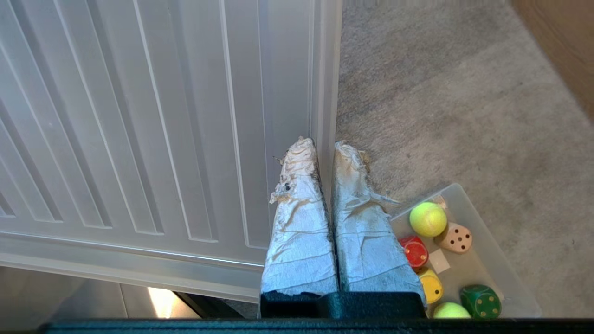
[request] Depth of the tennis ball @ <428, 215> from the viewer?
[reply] 54.4 centimetres.
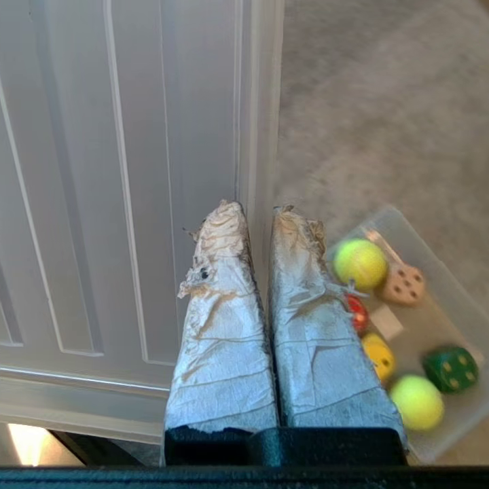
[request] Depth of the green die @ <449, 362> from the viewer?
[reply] 56.2 centimetres.
